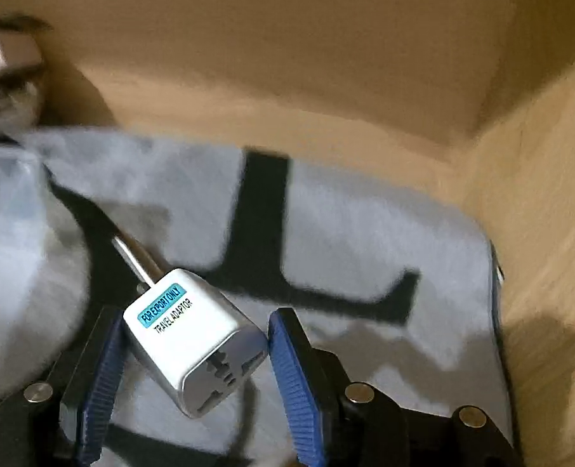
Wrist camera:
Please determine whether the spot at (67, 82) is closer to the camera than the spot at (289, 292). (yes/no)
no
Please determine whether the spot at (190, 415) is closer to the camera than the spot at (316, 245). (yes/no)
yes
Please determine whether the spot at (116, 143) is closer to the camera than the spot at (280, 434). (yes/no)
no
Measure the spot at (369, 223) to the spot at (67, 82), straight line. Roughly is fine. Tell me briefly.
Roughly 12 in.
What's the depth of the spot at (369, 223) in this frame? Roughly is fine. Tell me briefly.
The camera is 12 in from the spot at (369, 223).
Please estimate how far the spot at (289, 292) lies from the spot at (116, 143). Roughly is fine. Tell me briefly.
Somewhere around 8 in.
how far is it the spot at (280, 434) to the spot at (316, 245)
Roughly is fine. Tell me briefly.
Somewhere around 6 in.
